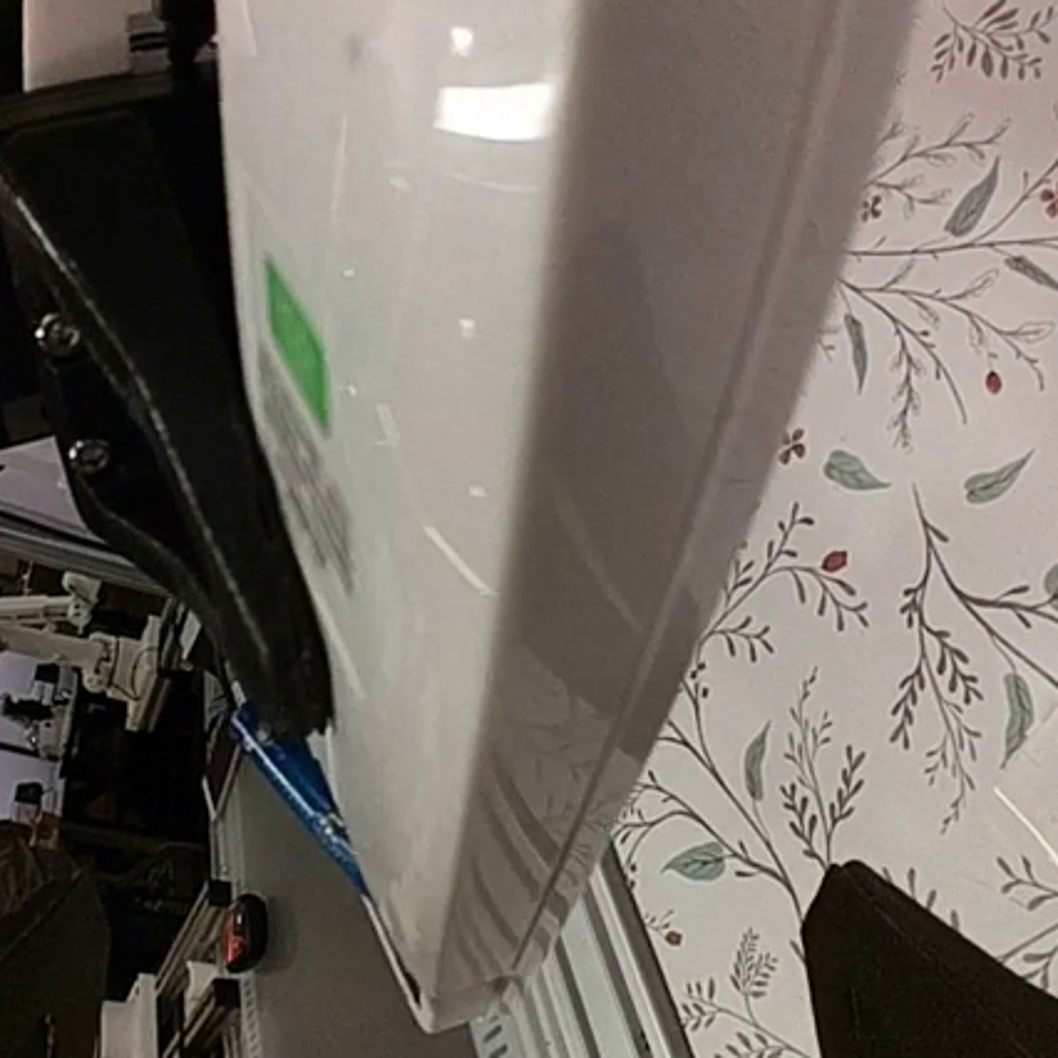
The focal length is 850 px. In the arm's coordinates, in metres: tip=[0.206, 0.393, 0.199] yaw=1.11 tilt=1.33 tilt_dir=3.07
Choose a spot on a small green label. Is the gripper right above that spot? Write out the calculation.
Small green label: at (294, 331)
Spot straight below the gripper: (1038, 917)
Gap right in the image ~ 0.053 m (measured in the arm's xy plane; from this camera angle, the point appears left of the landing spot)
Gap up in the image ~ 0.026 m
Image right, in the arm's axes = (cos(yaw), sin(yaw)) = (cos(1.11), sin(1.11)) = (0.445, 0.896)
Image up, in the arm's axes = (-sin(yaw), cos(yaw)) = (-0.896, 0.445)
Move = gap right * image right + gap up * image up = 0.053 * (0.445, 0.896) + 0.026 * (-0.896, 0.445) = (0.000, 0.059) m
New position = tip + move = (0.206, 0.393) + (0.000, 0.059) = (0.206, 0.452) m
Length of the move = sqrt(0.000**2 + 0.059**2) = 0.059 m
Lined up (within 0.02 m)? 0.059 >= 0.02, so no
